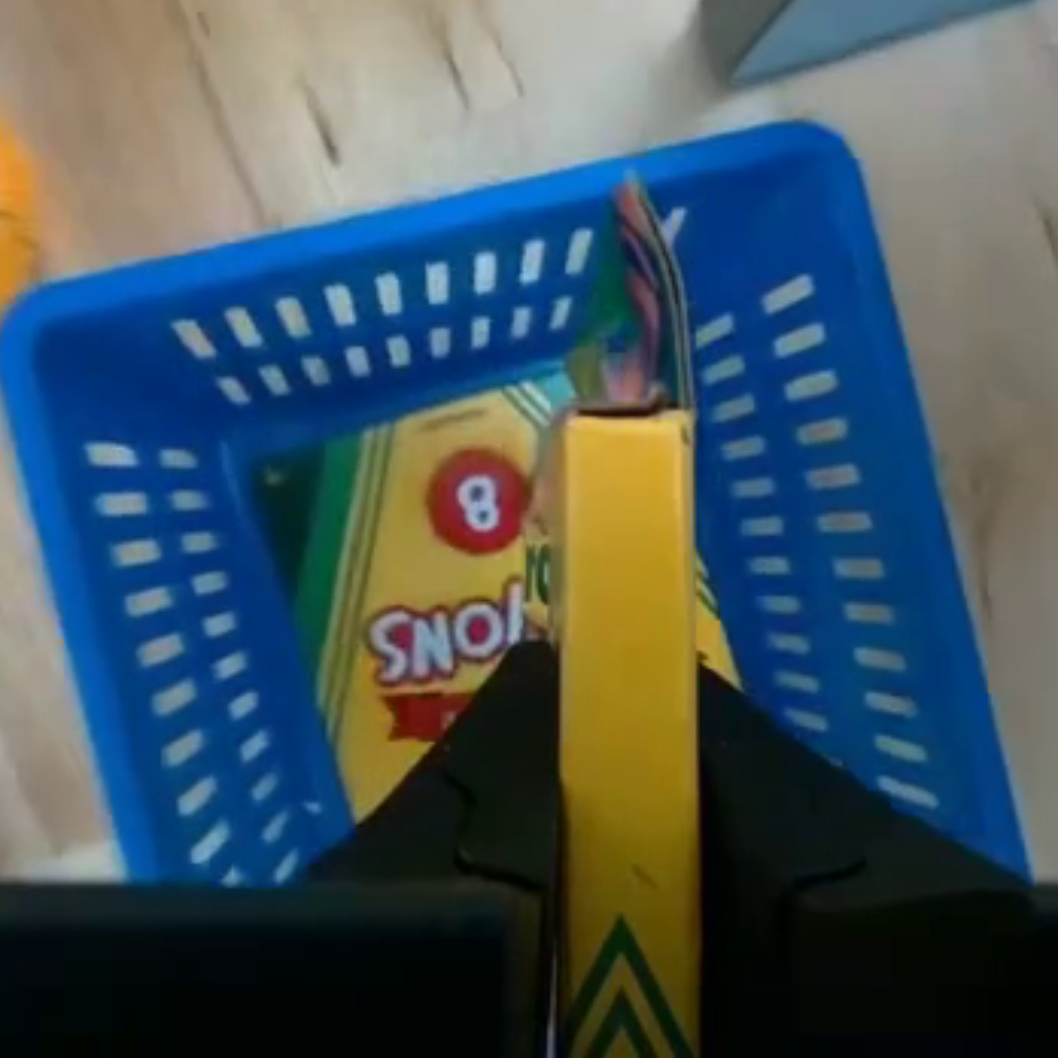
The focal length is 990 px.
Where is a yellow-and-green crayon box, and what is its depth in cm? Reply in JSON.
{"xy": [627, 542], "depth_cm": 7.3}
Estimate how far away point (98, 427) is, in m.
0.132
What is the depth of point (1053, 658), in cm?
19.5
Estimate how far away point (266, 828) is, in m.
0.152
